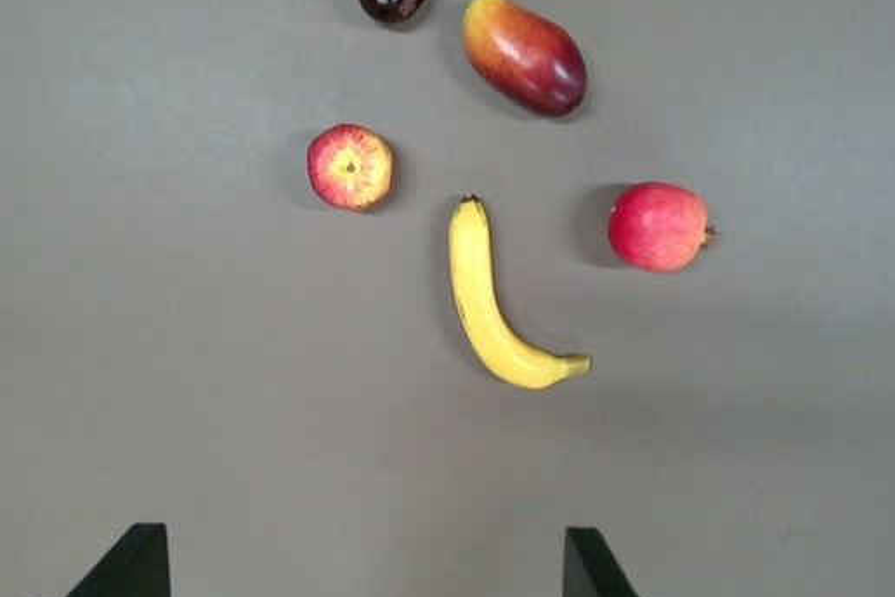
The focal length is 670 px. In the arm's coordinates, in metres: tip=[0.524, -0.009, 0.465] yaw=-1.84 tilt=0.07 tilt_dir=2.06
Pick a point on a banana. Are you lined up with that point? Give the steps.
Banana: at (524, 365)
Spot straight below the gripper: (422, 306)
Gap right in the picture: about 0.091 m
Gap up in the picture: about -0.049 m
Picture right, in the arm's axes = (cos(yaw), sin(yaw)) = (cos(-1.84), sin(-1.84)) = (-0.266, -0.964)
Picture up, in the arm's axes = (-sin(yaw), cos(yaw)) = (0.964, -0.266)
Move = gap right * picture right + gap up * picture up = 0.091 * (-0.266, -0.964) + (-0.049) * (0.964, -0.266) = (-0.071, -0.075) m
Goal = tip + move = (0.524, -0.009) + (-0.071, -0.075) = (0.453, -0.084) m
Length of the move = sqrt((-0.071)^2 + (-0.075)^2) = 0.103 m
Lined up (within 0.02 m)? 0.103 >= 0.02, so no
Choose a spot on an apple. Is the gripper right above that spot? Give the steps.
Apple: at (351, 162)
Spot straight below the gripper: (422, 306)
Gap right in the picture: about -0.054 m
Gap up in the picture: about 0.128 m
Picture right, in the arm's axes = (cos(yaw), sin(yaw)) = (cos(-1.84), sin(-1.84)) = (-0.266, -0.964)
Picture up, in the arm's axes = (-sin(yaw), cos(yaw)) = (0.964, -0.266)
Move = gap right * picture right + gap up * picture up = -0.054 * (-0.266, -0.964) + 0.128 * (0.964, -0.266) = (0.138, 0.018) m
Goal = tip + move = (0.524, -0.009) + (0.138, 0.018) = (0.662, 0.009) m
Length of the move = sqrt(0.138^2 + 0.018^2) = 0.139 m
Lined up (within 0.02 m)? 0.139 >= 0.02, so no
